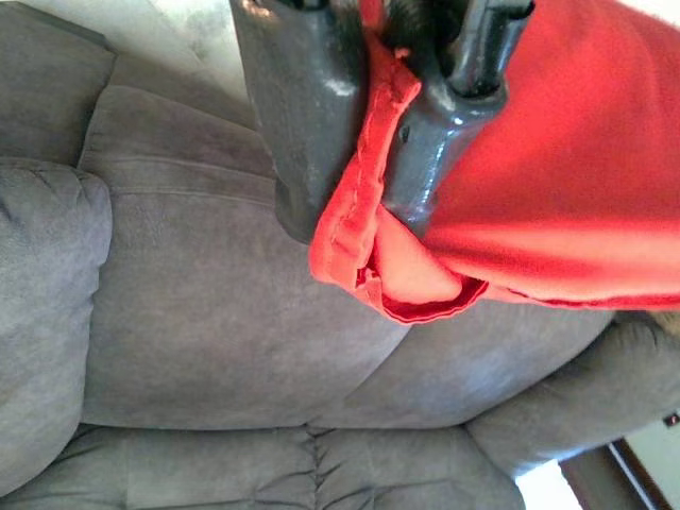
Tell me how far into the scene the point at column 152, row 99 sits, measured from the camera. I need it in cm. About 53.5 centimetres.
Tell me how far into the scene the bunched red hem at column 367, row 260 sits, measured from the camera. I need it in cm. About 7.6 centimetres.
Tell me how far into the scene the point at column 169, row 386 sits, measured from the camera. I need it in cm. About 64.8 centimetres.
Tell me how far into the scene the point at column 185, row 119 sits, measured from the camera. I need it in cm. About 53.4 centimetres.
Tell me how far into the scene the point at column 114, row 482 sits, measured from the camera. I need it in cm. About 72.5 centimetres.
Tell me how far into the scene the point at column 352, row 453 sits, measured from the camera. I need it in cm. About 97.6 centimetres.
